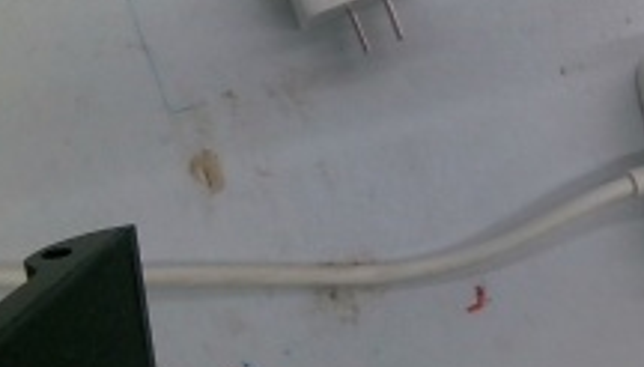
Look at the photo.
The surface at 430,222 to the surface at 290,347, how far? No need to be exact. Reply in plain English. Approximately 3 inches.
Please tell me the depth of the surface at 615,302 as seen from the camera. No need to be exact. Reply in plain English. It's 10 inches away.
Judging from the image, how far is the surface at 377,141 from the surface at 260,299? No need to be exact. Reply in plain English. Around 3 inches, point to point.
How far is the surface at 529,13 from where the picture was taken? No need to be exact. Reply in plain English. Approximately 9 inches.
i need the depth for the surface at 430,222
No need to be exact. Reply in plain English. Close to 10 inches.
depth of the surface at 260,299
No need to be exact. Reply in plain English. Roughly 10 inches.
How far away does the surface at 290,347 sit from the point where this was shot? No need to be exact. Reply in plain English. Approximately 10 inches.
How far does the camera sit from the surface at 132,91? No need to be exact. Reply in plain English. About 10 inches.
